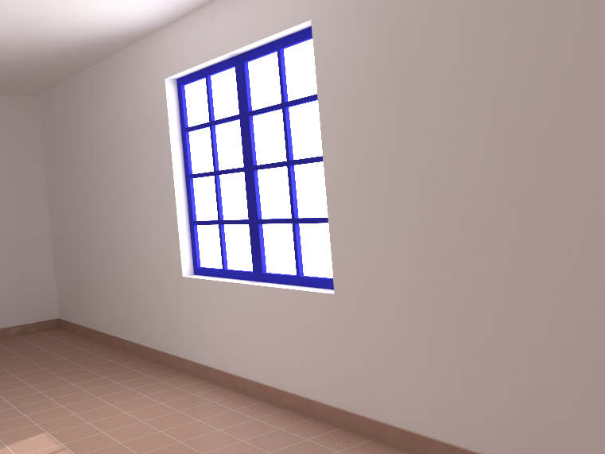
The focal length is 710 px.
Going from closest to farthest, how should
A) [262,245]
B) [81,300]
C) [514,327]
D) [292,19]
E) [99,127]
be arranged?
[514,327] → [292,19] → [262,245] → [99,127] → [81,300]

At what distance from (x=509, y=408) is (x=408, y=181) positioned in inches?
41.0

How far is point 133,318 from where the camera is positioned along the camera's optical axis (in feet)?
19.2

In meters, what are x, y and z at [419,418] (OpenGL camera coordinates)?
(0.54, -0.88, -3.31)

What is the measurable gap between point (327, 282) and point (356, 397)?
63 cm

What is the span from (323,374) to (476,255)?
4.23 feet

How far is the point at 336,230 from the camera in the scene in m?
3.64

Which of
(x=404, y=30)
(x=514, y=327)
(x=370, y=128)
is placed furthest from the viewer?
(x=370, y=128)

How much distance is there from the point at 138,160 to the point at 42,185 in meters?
2.42

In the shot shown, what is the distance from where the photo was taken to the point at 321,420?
389 cm

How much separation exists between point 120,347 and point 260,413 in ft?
8.01

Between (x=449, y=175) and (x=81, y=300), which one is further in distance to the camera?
(x=81, y=300)

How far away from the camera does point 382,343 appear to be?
345cm

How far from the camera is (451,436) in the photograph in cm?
317

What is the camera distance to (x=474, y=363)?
9.89ft

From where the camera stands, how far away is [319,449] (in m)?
3.48

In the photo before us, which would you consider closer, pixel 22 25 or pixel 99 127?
pixel 22 25

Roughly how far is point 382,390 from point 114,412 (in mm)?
1785

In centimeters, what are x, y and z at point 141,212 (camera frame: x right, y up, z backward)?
(-128, 11, -555)

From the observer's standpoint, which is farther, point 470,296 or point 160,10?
point 160,10

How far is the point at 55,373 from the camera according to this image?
5452 mm

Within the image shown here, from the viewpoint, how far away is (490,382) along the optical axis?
2.96 meters

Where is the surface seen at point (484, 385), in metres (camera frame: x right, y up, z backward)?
(0.75, -0.65, -2.99)
